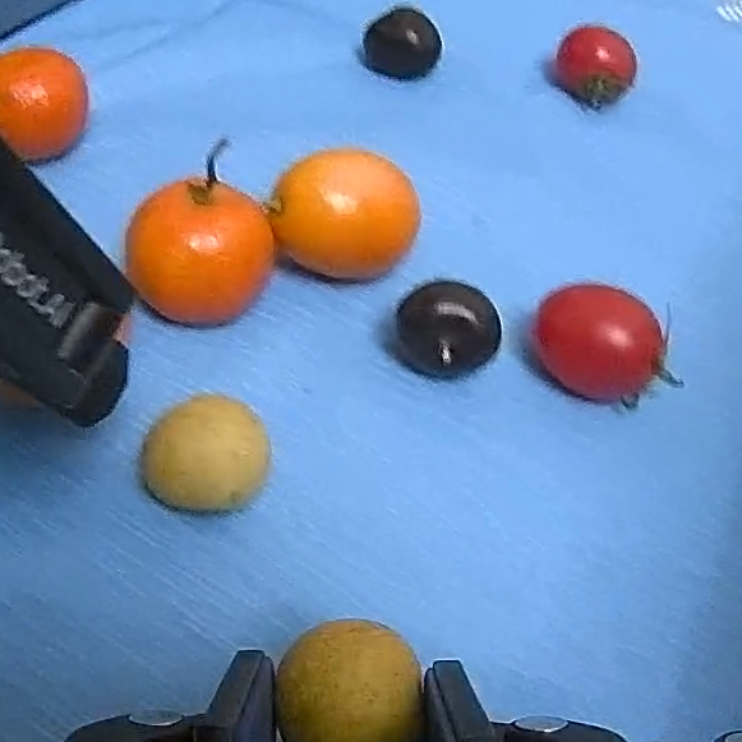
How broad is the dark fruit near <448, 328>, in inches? 1.1 in.
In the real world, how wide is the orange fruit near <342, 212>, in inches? 1.5 in.
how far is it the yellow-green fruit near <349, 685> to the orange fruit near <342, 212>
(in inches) 5.7 in.
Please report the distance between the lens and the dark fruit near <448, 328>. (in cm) 23.4 cm.
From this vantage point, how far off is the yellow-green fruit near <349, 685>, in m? 0.136 m.
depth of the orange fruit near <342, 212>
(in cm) 24.4 cm.
